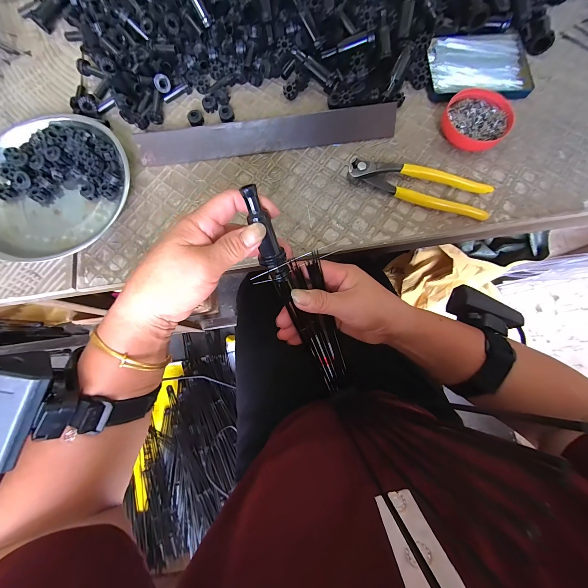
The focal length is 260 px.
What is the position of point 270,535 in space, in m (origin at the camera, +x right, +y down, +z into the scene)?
(-0.015, 0.156, 0.169)

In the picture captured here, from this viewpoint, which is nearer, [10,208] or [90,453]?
[90,453]

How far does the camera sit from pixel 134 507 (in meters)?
0.920

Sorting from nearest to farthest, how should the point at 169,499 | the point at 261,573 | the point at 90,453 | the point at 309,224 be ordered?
the point at 261,573 → the point at 90,453 → the point at 309,224 → the point at 169,499

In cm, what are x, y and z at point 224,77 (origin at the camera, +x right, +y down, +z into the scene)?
(-9.2, -28.8, 34.7)

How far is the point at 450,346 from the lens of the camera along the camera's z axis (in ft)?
0.812

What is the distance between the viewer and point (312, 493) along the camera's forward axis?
0.612 feet

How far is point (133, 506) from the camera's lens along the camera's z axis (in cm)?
92.0

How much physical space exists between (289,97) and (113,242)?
292 millimetres

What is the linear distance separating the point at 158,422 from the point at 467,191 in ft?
3.771

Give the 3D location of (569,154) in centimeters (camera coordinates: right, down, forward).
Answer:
(34.8, -17.7, 32.8)

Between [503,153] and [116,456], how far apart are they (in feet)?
1.725

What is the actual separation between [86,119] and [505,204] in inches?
20.66

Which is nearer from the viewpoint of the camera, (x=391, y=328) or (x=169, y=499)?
(x=391, y=328)

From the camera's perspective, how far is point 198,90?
13.87 inches

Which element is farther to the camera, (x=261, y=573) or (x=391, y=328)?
(x=391, y=328)

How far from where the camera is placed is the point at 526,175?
321 millimetres

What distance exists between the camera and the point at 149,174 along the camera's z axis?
1.083ft

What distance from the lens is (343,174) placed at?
1.059 feet

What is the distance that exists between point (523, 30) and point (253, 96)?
1.288 ft

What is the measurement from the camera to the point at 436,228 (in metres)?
0.304

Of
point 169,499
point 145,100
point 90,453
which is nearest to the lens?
point 90,453

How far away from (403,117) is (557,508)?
1.330ft
